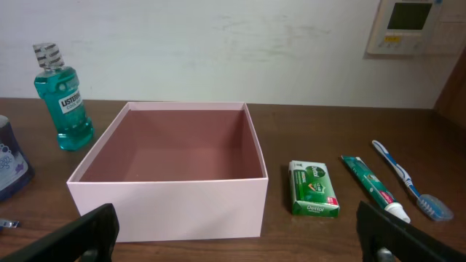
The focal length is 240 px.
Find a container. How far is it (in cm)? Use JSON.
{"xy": [172, 166], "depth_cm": 39.1}
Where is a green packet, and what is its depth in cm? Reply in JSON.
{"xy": [313, 193], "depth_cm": 30.7}
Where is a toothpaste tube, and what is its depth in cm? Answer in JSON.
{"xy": [382, 196], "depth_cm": 31.7}
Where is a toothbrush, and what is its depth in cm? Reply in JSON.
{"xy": [431, 204], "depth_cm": 31.2}
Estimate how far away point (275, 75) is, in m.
0.591
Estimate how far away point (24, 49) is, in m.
0.561
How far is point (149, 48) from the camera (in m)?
0.560
